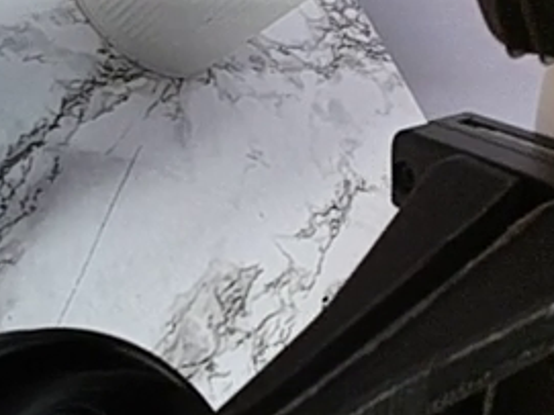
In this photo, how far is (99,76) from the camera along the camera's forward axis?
0.314m

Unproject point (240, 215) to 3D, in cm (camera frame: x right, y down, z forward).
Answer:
(-1.9, 0.4, 35.2)

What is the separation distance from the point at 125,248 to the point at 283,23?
24.0 centimetres

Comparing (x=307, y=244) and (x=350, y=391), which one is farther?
(x=307, y=244)

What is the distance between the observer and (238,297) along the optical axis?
12.90 inches

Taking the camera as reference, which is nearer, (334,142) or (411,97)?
(334,142)

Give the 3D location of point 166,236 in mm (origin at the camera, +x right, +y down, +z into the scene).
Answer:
(-50, 13, 308)

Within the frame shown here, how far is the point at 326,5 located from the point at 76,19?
263 mm

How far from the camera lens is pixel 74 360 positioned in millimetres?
110

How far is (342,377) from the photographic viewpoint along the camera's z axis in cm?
9.9

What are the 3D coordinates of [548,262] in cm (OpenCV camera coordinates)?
(4.3, 0.8, 10.2)

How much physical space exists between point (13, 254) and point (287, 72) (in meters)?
0.248

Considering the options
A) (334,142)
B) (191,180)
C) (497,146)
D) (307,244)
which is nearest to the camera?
(497,146)

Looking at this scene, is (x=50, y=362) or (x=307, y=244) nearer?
(x=50, y=362)

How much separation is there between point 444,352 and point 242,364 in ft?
0.745

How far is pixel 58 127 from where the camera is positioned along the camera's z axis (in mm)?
284

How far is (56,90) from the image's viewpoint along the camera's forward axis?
291 mm

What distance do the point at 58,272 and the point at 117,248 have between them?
33mm

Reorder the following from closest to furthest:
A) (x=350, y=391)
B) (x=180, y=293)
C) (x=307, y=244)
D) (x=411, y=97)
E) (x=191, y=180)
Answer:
(x=350, y=391), (x=180, y=293), (x=191, y=180), (x=307, y=244), (x=411, y=97)

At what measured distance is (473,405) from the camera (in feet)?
0.411

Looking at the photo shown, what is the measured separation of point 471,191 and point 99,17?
248 millimetres

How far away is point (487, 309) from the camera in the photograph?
0.100 m

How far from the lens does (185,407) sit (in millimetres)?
122
